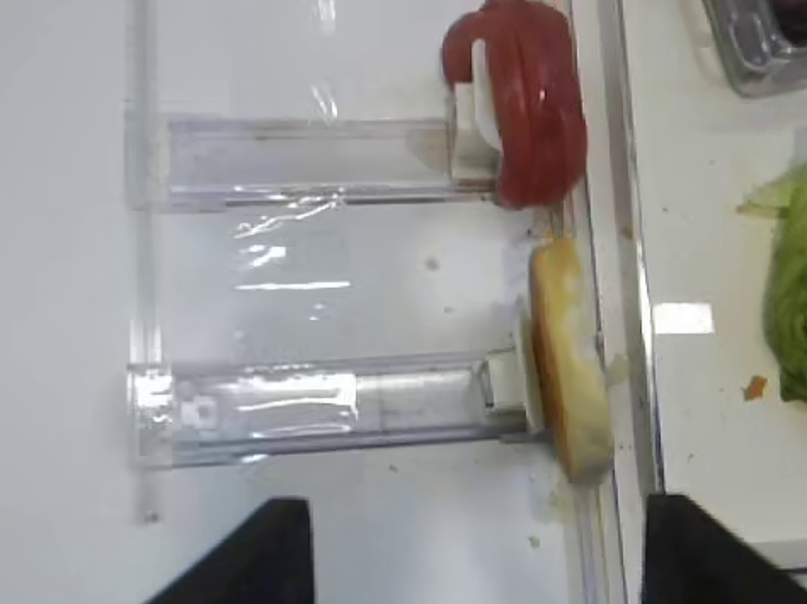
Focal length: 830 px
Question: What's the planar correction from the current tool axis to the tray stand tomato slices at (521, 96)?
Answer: Move 0.019 m right and 0.050 m up.

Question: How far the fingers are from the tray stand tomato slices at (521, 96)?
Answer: My estimate: 0.220 m.

